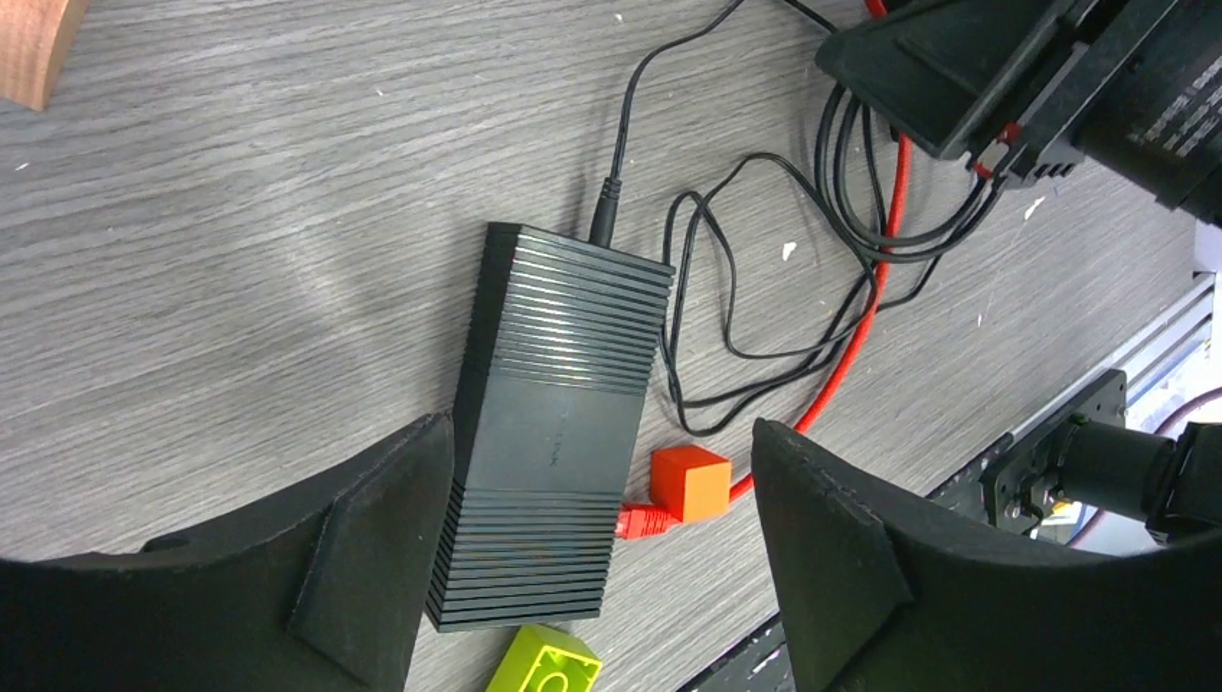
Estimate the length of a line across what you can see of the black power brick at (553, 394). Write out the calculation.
Actual size ≈ 13.7 cm
Edge pixels: (509, 626), (582, 242)
Size in the image = √((582 - 509)² + (626 - 242)²) = 391 px
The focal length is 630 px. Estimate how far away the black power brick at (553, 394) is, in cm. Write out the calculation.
Distance from the camera = focal length · actual size / size in the image = 630 · 13.7 / 391 = 22.1 cm
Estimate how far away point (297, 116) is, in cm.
18.5
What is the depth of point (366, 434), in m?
0.21
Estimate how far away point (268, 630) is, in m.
0.07
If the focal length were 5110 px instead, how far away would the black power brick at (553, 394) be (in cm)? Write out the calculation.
Distance from the camera = focal length · actual size / size in the image = 5110 · 13.7 / 391 = 179.0 cm
